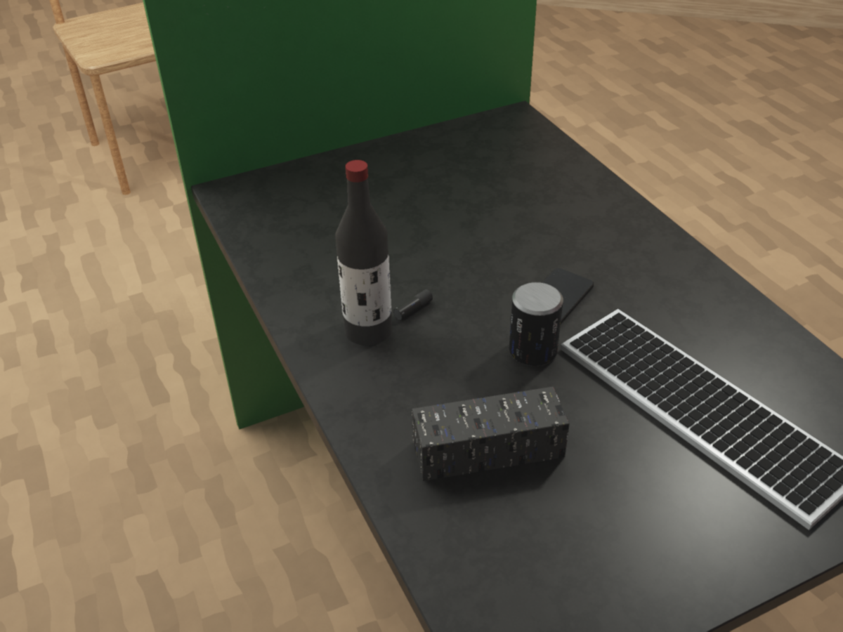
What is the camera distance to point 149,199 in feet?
9.854

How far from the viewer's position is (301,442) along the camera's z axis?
2182mm

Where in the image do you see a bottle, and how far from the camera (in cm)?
(363, 263), 129.7 cm

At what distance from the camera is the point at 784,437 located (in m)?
1.225

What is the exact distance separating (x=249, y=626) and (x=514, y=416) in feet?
3.030

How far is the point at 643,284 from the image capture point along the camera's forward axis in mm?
1505

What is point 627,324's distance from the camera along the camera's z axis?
140.5 cm

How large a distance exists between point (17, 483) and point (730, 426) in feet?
5.367

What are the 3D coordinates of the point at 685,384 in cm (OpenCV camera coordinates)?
(38.5, 10.0, 130.8)

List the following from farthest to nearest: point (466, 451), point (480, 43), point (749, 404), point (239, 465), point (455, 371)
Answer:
1. point (239, 465)
2. point (480, 43)
3. point (455, 371)
4. point (749, 404)
5. point (466, 451)

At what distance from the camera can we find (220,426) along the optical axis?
2.226 meters

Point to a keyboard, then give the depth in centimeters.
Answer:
[714, 416], 125.5 centimeters

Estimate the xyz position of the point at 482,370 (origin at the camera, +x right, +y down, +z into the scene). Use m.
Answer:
(0.092, 0.082, 1.356)

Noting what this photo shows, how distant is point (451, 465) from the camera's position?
118.8 cm

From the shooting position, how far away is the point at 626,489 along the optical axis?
118.4cm

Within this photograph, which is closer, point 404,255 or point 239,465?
point 404,255

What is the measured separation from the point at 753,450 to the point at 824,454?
93 millimetres

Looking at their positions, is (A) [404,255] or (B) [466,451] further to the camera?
(A) [404,255]

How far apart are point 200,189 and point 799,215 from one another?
6.532 ft
